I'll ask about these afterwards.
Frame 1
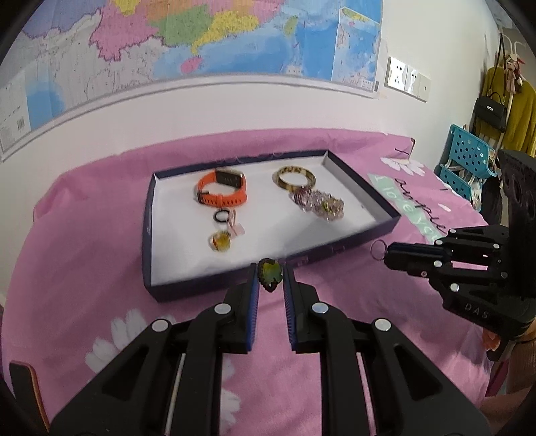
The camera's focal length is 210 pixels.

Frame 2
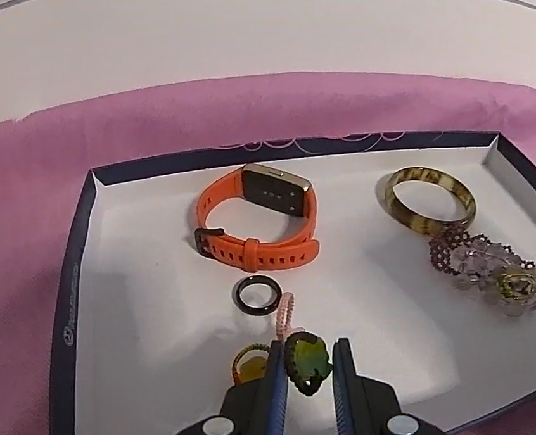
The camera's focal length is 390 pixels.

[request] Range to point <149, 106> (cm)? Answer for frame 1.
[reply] Approximately 27.3 cm.
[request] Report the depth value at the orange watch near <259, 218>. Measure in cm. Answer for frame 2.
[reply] Approximately 23.1 cm.
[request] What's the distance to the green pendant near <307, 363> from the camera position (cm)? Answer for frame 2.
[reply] Approximately 11.9 cm.
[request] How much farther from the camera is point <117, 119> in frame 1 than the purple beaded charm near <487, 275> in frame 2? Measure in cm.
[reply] 6.8 cm.
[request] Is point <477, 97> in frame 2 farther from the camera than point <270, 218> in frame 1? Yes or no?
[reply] Yes.
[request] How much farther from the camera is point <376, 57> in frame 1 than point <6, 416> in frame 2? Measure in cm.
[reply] 20.2 cm.
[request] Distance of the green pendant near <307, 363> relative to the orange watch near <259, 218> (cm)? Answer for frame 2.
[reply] Approximately 12.2 cm.
